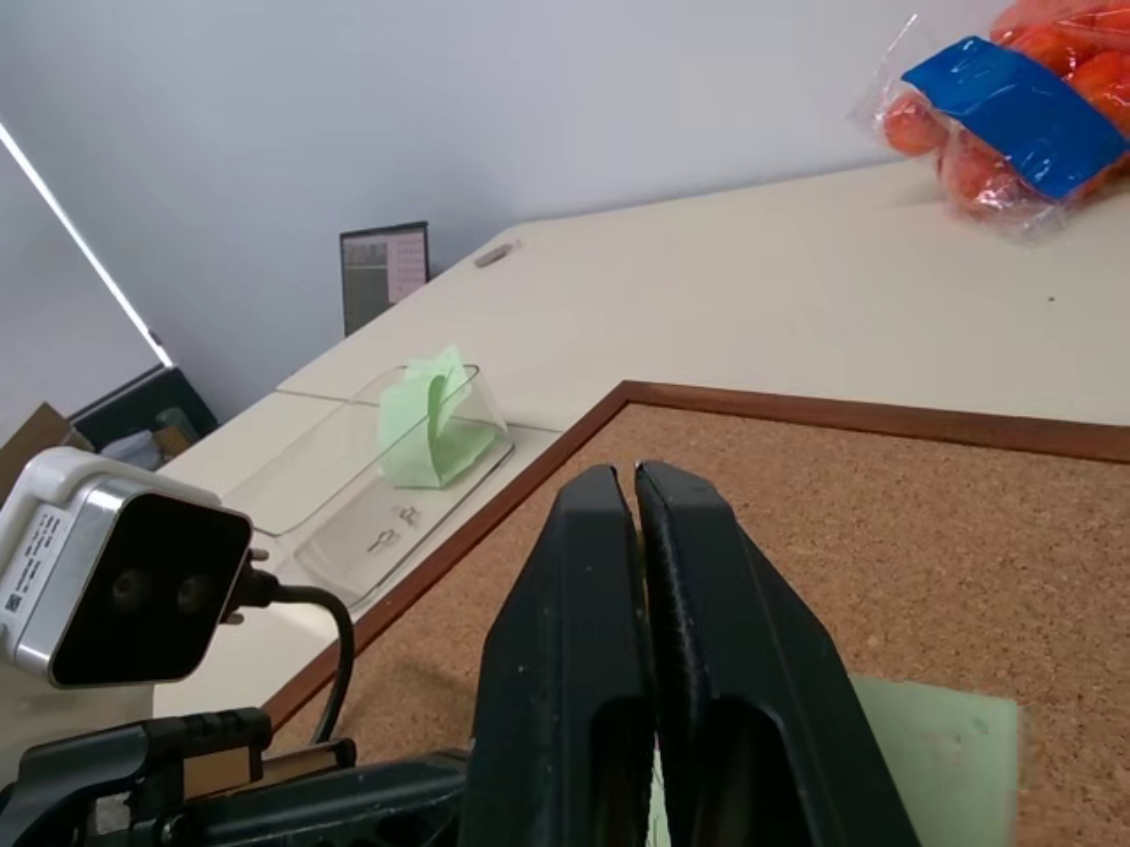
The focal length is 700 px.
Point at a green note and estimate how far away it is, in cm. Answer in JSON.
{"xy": [429, 445], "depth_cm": 40.3}
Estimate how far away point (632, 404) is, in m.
0.379
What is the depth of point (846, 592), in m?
0.219
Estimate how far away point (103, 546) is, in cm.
14.2
